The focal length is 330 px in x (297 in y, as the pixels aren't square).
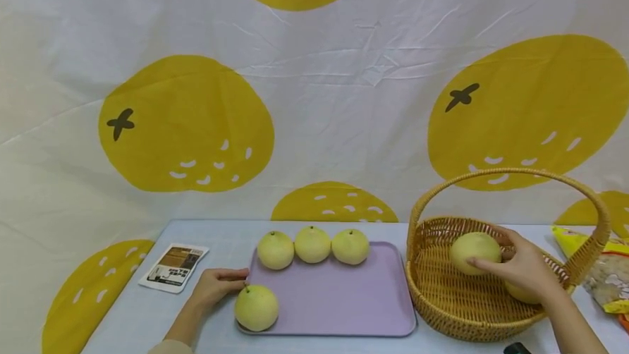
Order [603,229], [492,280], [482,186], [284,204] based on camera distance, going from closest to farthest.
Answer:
[603,229], [492,280], [482,186], [284,204]

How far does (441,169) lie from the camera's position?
661 mm

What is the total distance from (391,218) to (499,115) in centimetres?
32.0

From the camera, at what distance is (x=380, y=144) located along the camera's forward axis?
2.119 feet

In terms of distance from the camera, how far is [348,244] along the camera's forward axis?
627 mm

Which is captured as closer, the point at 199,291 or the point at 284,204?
the point at 199,291

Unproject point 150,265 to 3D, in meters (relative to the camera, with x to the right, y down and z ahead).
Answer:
(-0.345, 0.208, 0.681)

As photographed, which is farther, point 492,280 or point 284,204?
point 284,204

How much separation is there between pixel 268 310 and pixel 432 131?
45.5cm

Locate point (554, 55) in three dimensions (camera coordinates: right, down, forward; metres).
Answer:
(0.383, -0.215, 0.529)

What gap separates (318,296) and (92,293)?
0.402m

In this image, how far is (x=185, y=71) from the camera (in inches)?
22.11

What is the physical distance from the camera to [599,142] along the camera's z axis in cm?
62.5

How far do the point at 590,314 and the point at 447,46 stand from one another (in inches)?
21.79

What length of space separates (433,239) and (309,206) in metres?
0.280

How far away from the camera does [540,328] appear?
1.740ft

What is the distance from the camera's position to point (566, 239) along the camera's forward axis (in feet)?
2.159

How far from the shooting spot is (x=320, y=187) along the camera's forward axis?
729 millimetres

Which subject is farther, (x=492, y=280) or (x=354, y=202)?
(x=354, y=202)

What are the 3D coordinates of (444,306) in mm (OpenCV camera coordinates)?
(223, 247, 563)

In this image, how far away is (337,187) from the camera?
72.4 centimetres

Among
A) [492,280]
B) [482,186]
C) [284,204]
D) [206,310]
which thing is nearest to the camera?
[206,310]

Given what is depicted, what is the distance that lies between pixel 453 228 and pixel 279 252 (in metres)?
0.361
